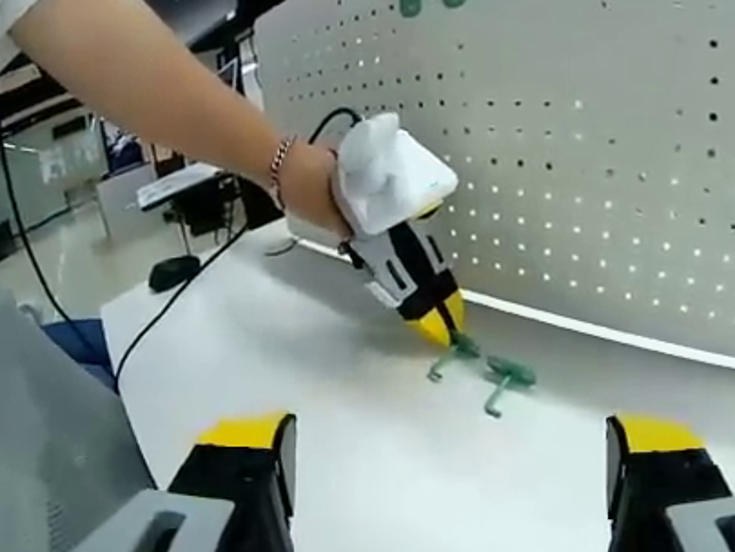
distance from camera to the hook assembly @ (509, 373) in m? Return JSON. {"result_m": 0.285}
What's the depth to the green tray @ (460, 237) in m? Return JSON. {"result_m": null}
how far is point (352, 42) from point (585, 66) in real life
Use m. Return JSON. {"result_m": 0.254}
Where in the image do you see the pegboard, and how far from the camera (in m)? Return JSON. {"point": [659, 120], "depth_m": 0.190}
